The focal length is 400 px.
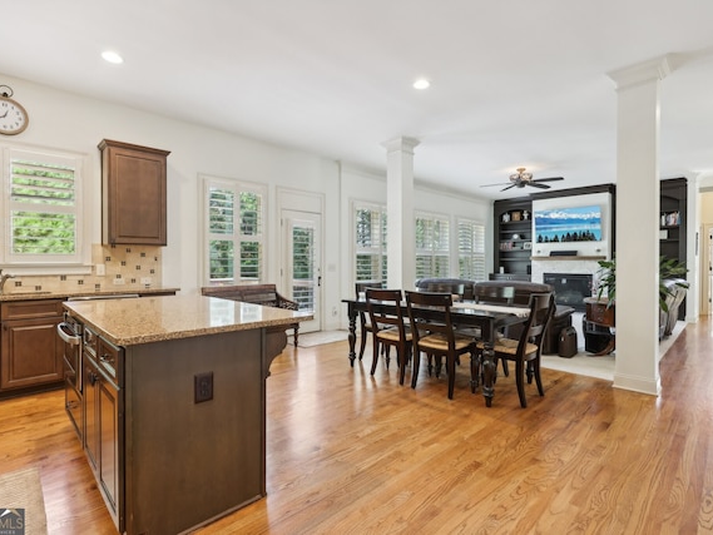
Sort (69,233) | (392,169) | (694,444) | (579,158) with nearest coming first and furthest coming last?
(694,444) → (69,233) → (392,169) → (579,158)

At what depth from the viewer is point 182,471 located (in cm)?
170

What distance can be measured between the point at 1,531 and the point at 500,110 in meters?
5.16

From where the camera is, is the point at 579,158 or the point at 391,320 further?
the point at 579,158

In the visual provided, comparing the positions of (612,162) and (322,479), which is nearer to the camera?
(322,479)

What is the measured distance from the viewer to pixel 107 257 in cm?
430

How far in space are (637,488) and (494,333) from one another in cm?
130

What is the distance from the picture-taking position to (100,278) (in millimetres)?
4251

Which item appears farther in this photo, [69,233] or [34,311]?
[69,233]

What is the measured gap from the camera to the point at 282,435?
2.73 meters

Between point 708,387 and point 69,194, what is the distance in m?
6.48

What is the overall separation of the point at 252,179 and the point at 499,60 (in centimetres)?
349

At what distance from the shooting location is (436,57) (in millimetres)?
3442

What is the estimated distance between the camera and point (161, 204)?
14.4 ft

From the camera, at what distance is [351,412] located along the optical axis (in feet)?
10.2

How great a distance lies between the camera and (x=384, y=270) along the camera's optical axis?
7.96 metres

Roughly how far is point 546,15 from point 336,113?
2428 millimetres

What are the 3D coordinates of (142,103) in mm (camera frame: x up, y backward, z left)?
(1802, -4352, 2355)

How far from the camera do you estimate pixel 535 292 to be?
15.8 feet

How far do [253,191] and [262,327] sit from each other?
4120 mm

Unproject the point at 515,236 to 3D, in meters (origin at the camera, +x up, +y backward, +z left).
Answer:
(0.85, -10.99, -4.29)

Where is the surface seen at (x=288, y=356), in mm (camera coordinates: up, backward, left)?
(-1096, -4932, 837)

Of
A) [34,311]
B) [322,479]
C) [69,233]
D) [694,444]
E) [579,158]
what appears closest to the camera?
[322,479]
